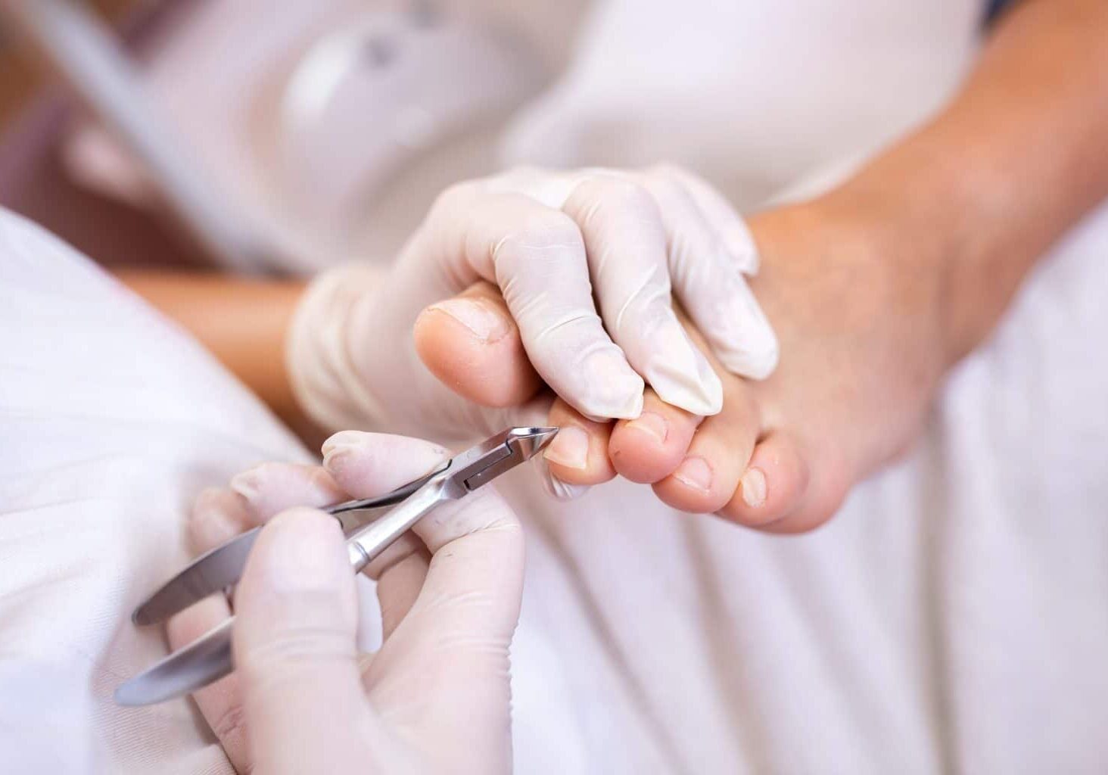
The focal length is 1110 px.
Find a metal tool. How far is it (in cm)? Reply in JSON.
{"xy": [358, 548], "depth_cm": 23.6}
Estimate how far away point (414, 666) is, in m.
0.24
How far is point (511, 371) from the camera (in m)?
0.27
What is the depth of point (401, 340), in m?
0.32
